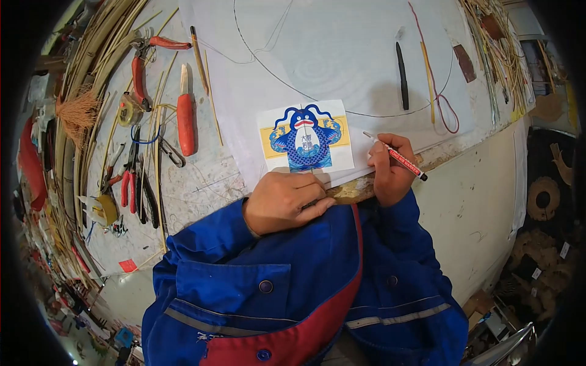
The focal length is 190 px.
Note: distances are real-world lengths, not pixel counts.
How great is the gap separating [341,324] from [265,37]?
0.411 m

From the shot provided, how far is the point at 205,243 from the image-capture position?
0.277 m

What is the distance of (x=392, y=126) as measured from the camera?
312mm

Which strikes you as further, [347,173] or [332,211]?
[347,173]

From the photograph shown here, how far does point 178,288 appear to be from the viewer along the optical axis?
0.164 meters

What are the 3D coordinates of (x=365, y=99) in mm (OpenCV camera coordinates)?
(115, -144, 295)

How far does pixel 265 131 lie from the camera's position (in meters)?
0.301

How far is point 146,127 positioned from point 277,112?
0.269 meters

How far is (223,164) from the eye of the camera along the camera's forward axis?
0.312m

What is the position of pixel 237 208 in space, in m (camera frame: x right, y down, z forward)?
(-0.099, 0.043, 0.290)

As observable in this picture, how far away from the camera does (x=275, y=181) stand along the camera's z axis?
0.881 feet

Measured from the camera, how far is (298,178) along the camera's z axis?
277 mm

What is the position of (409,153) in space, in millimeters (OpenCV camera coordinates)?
(162, -42, 245)

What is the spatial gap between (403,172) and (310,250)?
0.590ft

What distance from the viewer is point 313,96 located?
291mm

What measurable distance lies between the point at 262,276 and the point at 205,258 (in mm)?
140

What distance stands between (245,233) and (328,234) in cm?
12.5

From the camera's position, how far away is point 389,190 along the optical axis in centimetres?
26.5

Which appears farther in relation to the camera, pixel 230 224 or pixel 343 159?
pixel 343 159

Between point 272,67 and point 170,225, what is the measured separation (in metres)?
0.382
